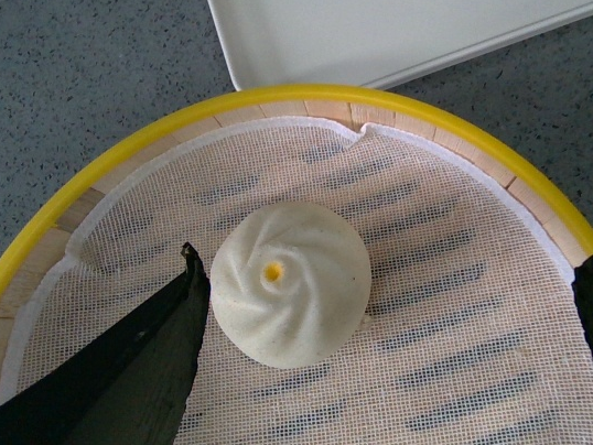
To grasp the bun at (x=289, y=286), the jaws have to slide left.
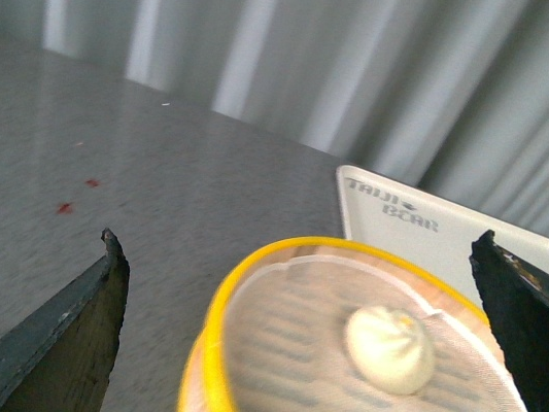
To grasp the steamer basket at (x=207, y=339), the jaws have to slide left.
